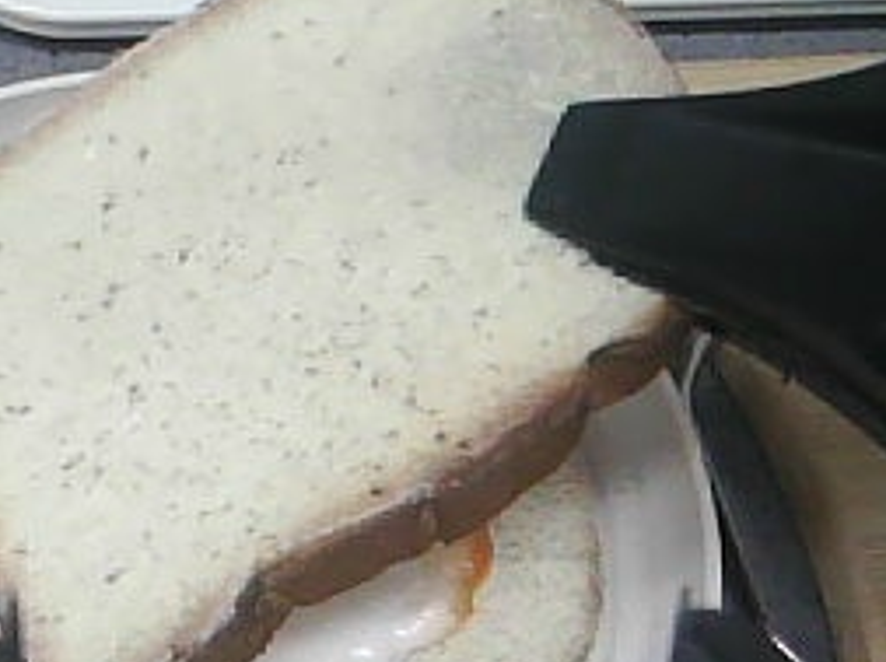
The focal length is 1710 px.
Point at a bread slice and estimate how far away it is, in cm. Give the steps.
Location: (243, 338)
Edge pixels: (127, 56), (448, 536)
Span in pixels = √((448 − 127)² + (536 − 56)²) = 577 px
Real span ≈ 9.8 cm
Depth = focal length × real span ÷ span in pixels = 1710 × 9.8 ÷ 577 = 29.0 cm
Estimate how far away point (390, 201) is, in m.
0.28
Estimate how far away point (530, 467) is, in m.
0.27
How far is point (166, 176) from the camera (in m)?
0.28
